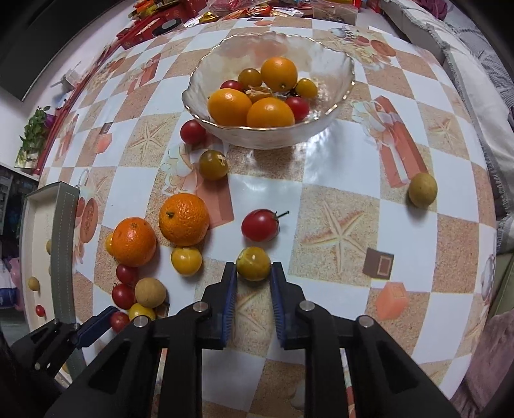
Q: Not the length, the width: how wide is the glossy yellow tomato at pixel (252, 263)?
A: I'd put it at 2.1 centimetres.
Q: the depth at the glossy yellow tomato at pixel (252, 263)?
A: 11.5 centimetres, roughly.
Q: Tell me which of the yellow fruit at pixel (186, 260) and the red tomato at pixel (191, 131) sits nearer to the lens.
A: The yellow fruit is closest.
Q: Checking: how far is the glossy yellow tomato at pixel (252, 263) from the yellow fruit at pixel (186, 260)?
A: It's about 4.4 centimetres.
